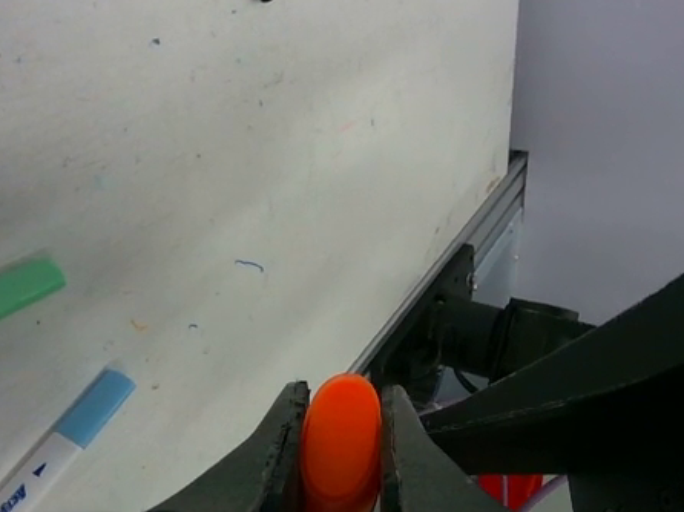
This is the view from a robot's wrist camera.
point (335, 330) or point (339, 382) farther away:
point (335, 330)
point (137, 178) distance from lens:
23.6 cm
depth to point (207, 236):
27.7 cm
